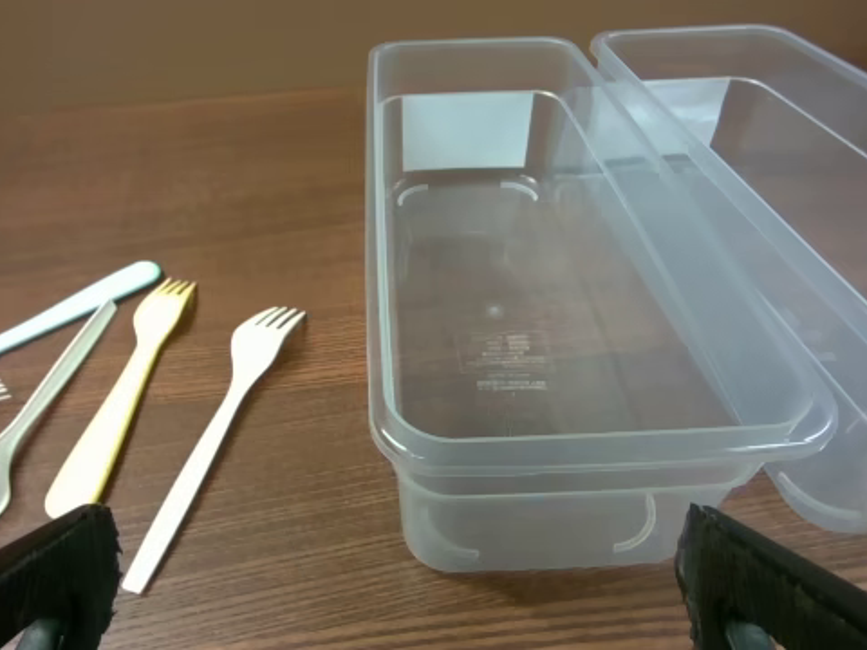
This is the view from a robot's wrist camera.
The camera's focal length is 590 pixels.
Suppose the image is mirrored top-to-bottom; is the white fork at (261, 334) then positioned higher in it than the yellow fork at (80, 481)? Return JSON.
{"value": "no"}

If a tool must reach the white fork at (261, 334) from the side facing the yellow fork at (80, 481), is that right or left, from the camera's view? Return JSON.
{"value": "left"}

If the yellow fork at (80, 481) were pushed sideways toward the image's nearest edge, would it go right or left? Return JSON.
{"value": "left"}

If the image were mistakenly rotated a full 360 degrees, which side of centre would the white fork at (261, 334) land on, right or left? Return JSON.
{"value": "left"}

